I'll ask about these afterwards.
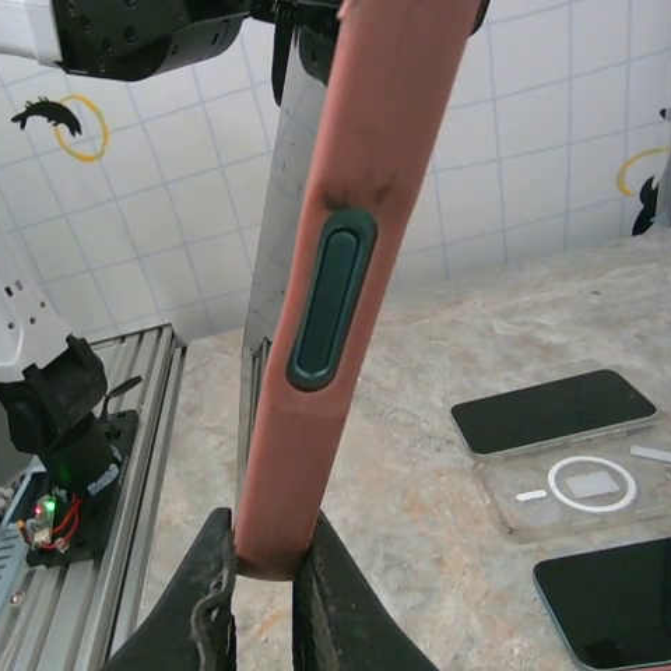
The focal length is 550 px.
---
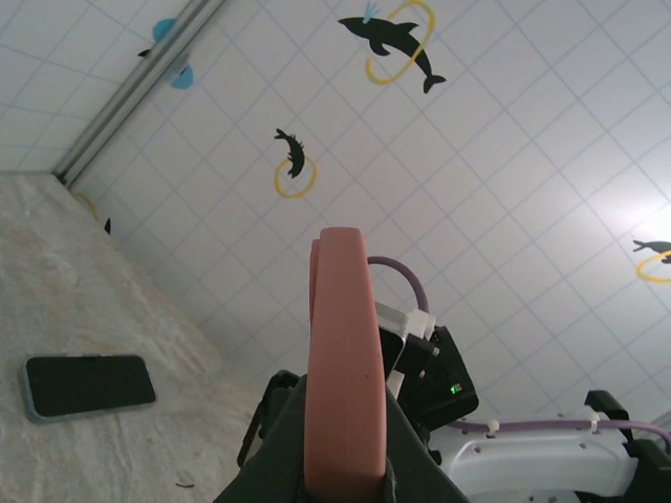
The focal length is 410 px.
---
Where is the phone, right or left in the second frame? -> left
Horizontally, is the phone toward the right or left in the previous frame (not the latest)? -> right
